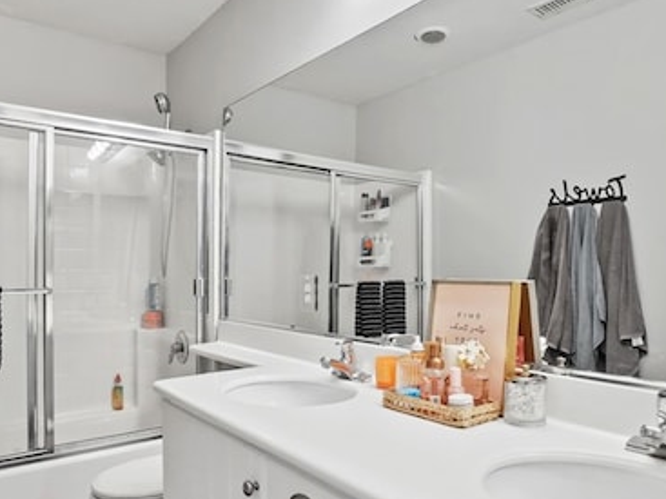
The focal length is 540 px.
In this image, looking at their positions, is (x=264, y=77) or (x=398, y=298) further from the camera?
(x=264, y=77)

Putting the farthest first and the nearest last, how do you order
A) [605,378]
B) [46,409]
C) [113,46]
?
[113,46] > [46,409] > [605,378]

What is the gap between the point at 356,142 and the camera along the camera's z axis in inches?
71.7

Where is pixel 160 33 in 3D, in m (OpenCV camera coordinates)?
(-0.95, -1.20, 3.14)

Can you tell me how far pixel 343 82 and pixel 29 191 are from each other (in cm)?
141

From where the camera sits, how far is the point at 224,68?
9.13 feet

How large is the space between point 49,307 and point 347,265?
1.33 m

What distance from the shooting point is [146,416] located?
2841mm

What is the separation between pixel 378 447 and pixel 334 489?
14cm

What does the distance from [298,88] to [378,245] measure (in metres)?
0.80

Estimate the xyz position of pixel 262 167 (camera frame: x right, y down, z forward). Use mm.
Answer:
(-309, -358, 2454)

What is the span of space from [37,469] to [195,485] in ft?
3.85

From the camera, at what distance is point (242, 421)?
1171 millimetres

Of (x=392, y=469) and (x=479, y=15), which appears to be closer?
(x=392, y=469)

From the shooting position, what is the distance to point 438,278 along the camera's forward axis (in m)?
1.50

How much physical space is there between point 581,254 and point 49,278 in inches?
82.6

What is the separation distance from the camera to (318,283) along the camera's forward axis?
2073mm

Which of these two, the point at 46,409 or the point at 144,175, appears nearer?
the point at 46,409

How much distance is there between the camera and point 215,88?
9.37 ft

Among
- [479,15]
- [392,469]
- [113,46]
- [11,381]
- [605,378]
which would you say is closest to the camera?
[392,469]

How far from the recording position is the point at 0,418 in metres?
2.77

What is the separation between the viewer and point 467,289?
1360 millimetres

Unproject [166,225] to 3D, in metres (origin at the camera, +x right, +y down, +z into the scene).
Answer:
(-0.86, -0.12, 2.89)
